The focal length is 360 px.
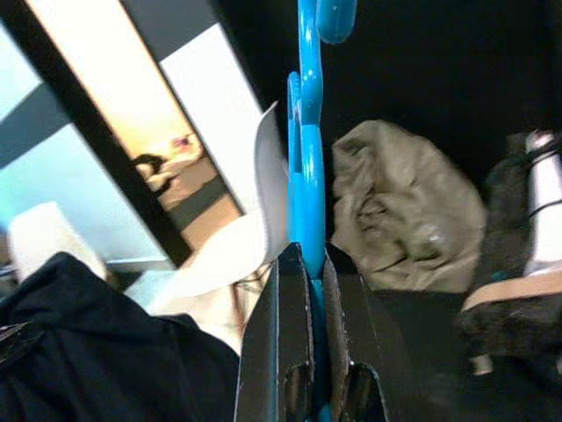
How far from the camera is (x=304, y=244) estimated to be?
93 mm

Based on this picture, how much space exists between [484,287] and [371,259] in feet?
2.273

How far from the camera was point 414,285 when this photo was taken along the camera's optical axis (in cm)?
92.4

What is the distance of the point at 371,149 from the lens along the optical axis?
1.070 metres

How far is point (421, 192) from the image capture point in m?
0.943

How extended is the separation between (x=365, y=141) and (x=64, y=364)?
999 mm

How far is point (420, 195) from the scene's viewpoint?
0.938 metres

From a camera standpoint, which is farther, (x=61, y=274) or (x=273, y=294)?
(x=61, y=274)

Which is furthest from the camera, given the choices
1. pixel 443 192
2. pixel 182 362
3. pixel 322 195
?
pixel 443 192

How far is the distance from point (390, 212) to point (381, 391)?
929mm

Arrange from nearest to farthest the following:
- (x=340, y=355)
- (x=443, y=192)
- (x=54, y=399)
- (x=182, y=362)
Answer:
(x=340, y=355)
(x=54, y=399)
(x=182, y=362)
(x=443, y=192)

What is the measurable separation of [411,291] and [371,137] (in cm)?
50.9

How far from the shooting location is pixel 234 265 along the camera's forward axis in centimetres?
109.8

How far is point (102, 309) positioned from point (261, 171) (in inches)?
26.33

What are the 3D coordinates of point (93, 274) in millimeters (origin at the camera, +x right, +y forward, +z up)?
(-161, 310, -62)

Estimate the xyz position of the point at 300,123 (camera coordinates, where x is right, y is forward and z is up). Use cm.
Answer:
(0.6, 10.0, 2.3)

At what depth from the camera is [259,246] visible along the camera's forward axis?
1.122m

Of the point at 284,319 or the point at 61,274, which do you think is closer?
the point at 284,319

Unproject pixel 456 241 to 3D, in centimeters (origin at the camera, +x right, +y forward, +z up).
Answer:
(44.6, 88.8, -9.4)

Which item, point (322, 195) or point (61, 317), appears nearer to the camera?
point (322, 195)

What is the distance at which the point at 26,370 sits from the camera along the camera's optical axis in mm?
252

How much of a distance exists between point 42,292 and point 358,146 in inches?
38.81

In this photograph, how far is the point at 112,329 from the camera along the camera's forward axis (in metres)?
0.302
